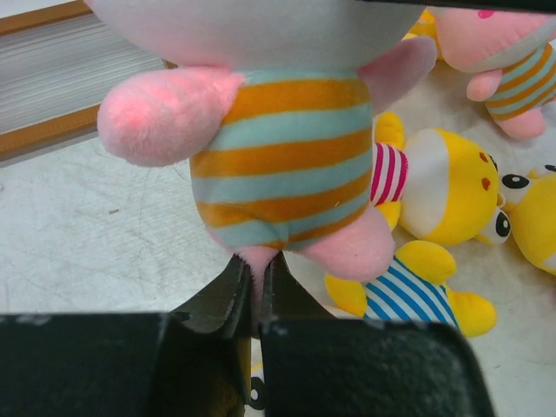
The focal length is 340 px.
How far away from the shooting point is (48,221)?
34.8 cm

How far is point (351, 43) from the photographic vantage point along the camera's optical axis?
0.11 meters

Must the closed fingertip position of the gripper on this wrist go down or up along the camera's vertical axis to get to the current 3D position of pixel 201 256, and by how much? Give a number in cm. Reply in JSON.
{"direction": "down", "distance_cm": 2.7}

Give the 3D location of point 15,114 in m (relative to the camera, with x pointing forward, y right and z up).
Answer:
(0.386, -0.299, 0.112)

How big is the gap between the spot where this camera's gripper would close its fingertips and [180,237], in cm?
22.1

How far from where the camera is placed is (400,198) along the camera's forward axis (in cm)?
31.6

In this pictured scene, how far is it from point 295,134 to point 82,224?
315mm

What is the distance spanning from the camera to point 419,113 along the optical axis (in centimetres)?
42.1

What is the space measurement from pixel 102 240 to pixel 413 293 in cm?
29.6

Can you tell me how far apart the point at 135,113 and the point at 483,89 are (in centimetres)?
39.7

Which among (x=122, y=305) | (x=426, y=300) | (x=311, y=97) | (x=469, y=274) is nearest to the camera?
(x=311, y=97)

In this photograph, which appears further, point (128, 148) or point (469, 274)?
point (469, 274)

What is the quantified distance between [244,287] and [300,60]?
0.236ft

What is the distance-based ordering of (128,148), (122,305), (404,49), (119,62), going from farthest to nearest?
(119,62) → (122,305) → (404,49) → (128,148)

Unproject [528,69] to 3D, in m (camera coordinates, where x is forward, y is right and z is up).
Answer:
(0.351, 0.263, 0.149)

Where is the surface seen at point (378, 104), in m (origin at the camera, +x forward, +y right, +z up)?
(0.143, 0.043, 0.045)

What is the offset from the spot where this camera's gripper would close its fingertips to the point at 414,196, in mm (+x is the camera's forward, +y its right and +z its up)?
(159, 130, 31)

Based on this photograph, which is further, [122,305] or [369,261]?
[122,305]

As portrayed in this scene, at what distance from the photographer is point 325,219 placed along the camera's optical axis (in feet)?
0.43

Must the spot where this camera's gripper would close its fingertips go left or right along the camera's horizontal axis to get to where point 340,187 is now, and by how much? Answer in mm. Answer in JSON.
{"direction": "right", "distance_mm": 29}

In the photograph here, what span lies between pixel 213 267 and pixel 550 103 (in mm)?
469

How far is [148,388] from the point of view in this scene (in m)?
0.03

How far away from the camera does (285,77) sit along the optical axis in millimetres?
110

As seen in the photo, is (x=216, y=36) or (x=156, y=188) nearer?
(x=216, y=36)

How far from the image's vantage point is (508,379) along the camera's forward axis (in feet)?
1.04

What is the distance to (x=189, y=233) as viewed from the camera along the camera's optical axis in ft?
1.15

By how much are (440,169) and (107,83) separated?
383mm
